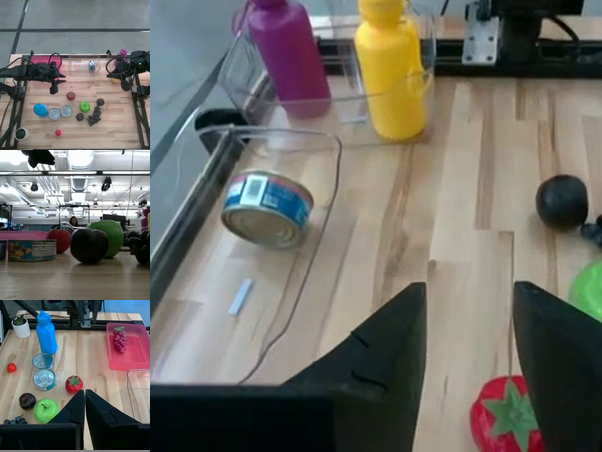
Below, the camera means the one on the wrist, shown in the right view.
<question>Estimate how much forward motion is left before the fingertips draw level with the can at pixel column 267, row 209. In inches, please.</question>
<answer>about 10.8 inches</answer>
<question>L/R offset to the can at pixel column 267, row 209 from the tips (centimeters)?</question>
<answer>left: 16.8 centimeters</answer>
